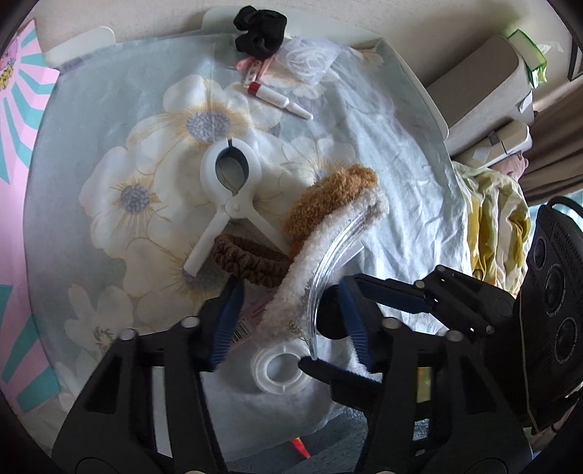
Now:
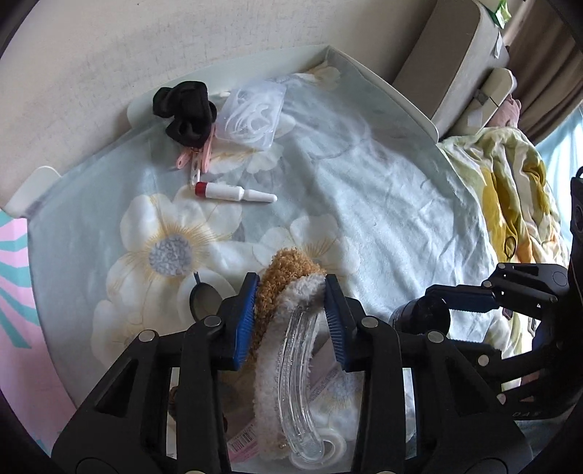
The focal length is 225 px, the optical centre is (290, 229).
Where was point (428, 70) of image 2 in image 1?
[456, 91]
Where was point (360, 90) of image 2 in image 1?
[396, 78]
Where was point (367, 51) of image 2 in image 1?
[411, 55]
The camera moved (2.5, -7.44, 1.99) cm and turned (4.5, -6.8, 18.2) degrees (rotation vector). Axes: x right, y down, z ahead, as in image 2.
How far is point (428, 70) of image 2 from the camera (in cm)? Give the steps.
Same point in image 1: (456, 91)
Lens distortion: too large to triangulate
Estimated depth ≈ 26.9 cm
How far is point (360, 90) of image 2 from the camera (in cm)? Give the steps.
Same point in image 1: (396, 78)
Lens distortion: too large to triangulate
Estimated depth ≈ 23.4 cm
